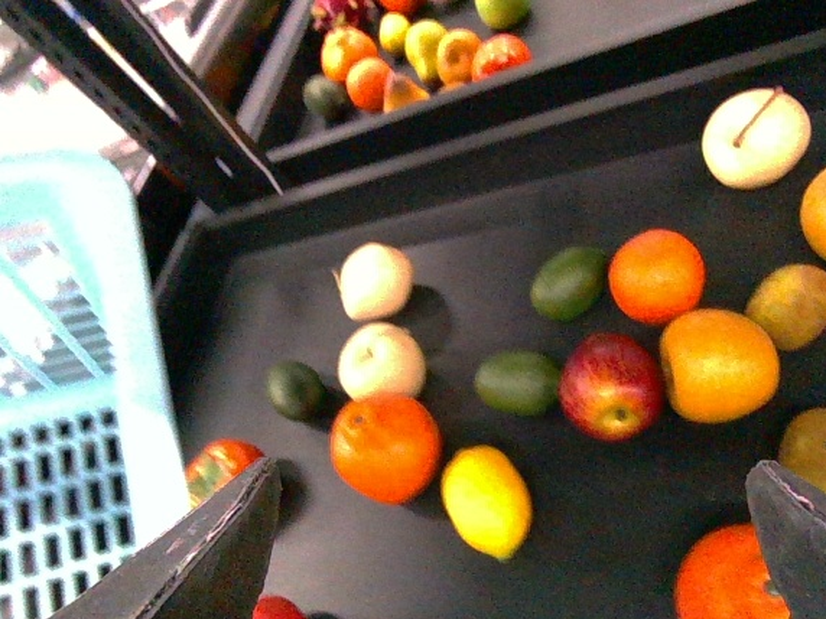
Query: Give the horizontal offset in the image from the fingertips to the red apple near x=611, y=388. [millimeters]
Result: right: 105
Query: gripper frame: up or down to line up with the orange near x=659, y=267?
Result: down
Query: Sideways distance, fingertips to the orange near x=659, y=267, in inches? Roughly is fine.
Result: right: 6
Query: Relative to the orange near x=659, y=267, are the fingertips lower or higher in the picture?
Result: lower
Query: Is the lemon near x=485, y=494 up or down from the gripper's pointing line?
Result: down
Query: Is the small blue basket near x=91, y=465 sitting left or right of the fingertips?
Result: left
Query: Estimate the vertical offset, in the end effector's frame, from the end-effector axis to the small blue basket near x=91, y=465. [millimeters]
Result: down: 185
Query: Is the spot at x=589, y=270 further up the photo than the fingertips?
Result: yes
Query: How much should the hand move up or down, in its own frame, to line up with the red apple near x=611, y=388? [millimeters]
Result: down: 174
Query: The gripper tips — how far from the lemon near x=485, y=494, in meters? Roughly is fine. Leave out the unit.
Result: 0.35
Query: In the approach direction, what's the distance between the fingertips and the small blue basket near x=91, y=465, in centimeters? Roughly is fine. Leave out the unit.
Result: 21
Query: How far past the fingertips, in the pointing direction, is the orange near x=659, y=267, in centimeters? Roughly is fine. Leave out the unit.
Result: 38
